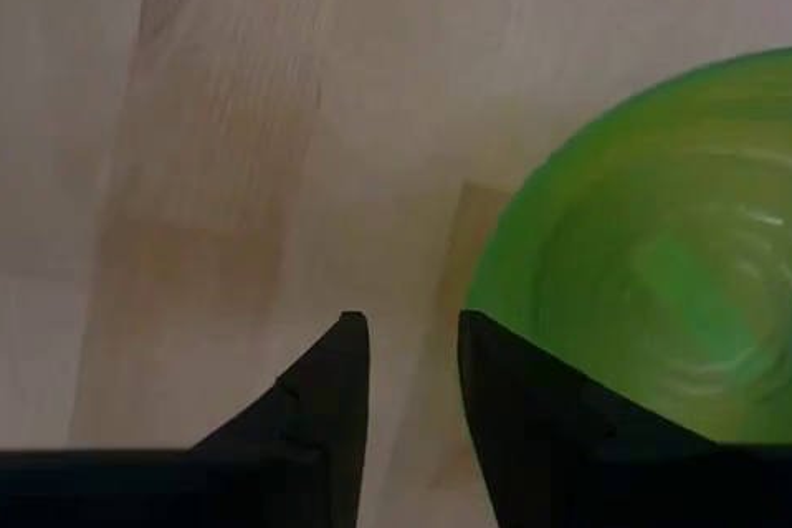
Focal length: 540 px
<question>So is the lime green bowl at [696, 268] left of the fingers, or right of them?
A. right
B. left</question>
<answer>A</answer>
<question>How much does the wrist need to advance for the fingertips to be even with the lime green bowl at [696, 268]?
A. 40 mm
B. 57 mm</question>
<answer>A</answer>
